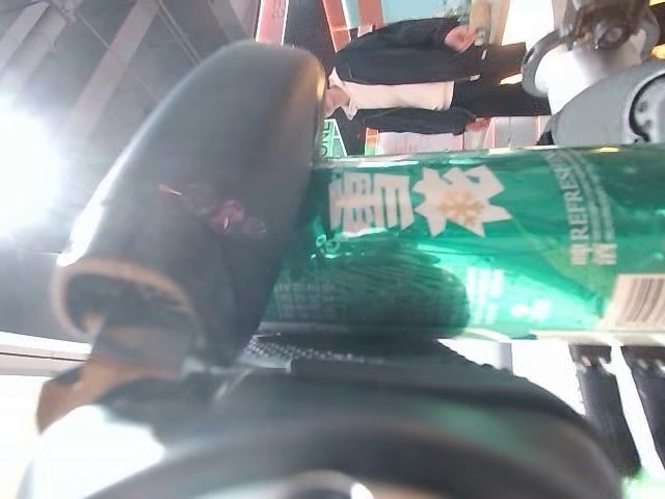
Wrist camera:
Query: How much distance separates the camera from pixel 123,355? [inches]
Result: 1.9 in
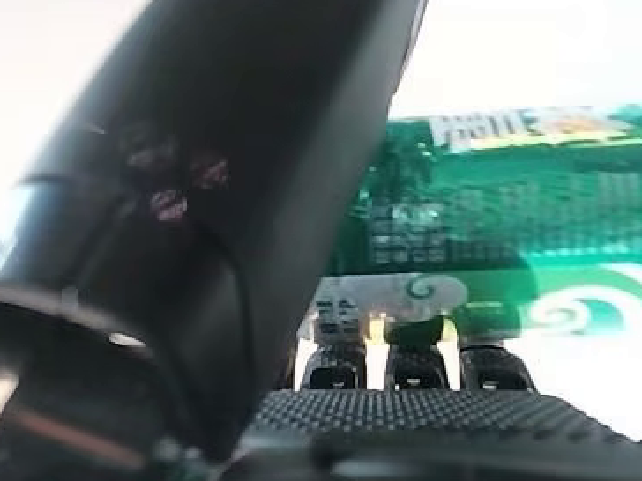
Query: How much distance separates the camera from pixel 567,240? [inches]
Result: 4.4 in
